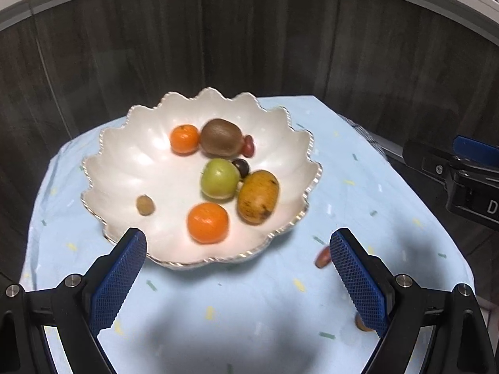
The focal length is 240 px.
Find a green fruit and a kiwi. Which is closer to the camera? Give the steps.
Green fruit: at (220, 177), depth ≈ 27.4 cm
Kiwi: at (222, 137), depth ≈ 32.6 cm
Compare the depths: 27.4 < 32.6
Closer: green fruit
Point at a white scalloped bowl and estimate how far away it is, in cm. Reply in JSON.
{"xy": [136, 162], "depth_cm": 32.8}
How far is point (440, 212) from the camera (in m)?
0.452
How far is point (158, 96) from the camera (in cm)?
62.4
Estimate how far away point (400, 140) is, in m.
0.450
